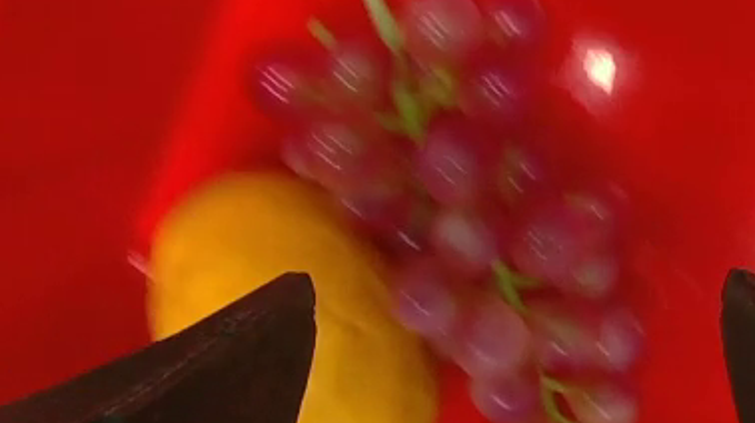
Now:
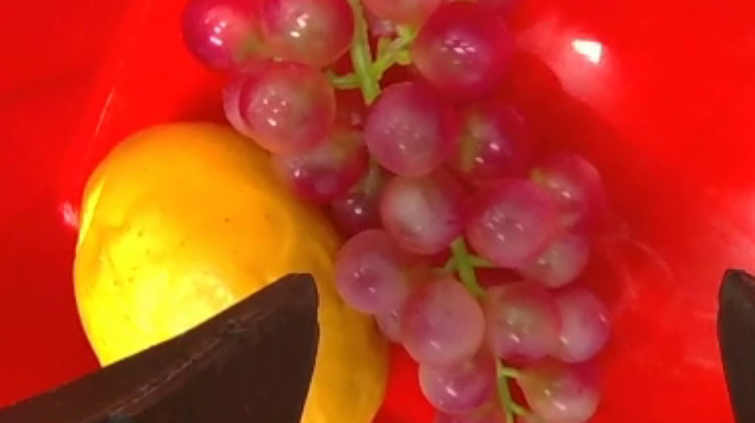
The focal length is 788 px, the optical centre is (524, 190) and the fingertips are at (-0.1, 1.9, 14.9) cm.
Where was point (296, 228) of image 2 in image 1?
[353, 259]
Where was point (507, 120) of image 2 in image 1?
[539, 150]
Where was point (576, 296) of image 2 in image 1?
[611, 308]
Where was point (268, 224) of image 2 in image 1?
[328, 257]
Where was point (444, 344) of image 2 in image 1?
[492, 359]
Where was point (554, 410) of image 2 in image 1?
[598, 418]
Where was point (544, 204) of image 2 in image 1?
[577, 224]
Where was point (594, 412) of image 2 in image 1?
[636, 419]
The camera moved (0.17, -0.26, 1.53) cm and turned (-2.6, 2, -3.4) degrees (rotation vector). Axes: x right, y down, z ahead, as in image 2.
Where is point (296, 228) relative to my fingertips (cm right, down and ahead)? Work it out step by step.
In image 1: (353, 259)
Lens distortion: small
With the camera's turn undone = (353, 259) rotated by (2.6, -2, 3.4) degrees = (322, 212)
Parallax in x = 322 - 296 = 26 px
Pixels from centre = 322 - 524 = -202 px
Depth = (focal length * move right - pixels from centre * move ahead) / parallax = (788 * 0.17 - (-202) * 1.53) / 26 = (133.96 - (-309.06)) / 26 = 443.02 / 26 = 17.0 cm
Right of the camera = (x - centre x) * depth / focal length = (296 - 524) * 17.0 / 788 = -4.9 cm
Down from the camera = (y - centre y) * depth / focal length = (228 - 190) * 17.0 / 788 = 0.8 cm
Offset = (right, down, depth) - fingertips = (-4.9, 0.8, 17.0) - (-0.1, 1.9, 14.9) = (-4.8, -1.1, 2.1) cm
Between the fingers? no
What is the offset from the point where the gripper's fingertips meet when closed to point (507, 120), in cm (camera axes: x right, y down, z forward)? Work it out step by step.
In image 1: (539, 150)
Lens distortion: small
With the camera's turn undone = (539, 150) rotated by (2.6, -2, 3.4) degrees = (515, 114)
Parallax in x = 515 - 507 = 8 px, too small to triangulate
Estimated depth: about 15.6 cm
Right of the camera = (x - centre x) * depth / focal length = (507 - 524) * 15.6 / 788 = -0.3 cm
Down from the camera = (y - centre y) * depth / focal length = (120 - 190) * 15.6 / 788 = -1.4 cm
Offset = (right, down, depth) - fingertips = (-0.3, -1.4, 15.6) - (-0.1, 1.9, 14.9) = (-0.2, -3.3, 0.7) cm
Between the fingers? no
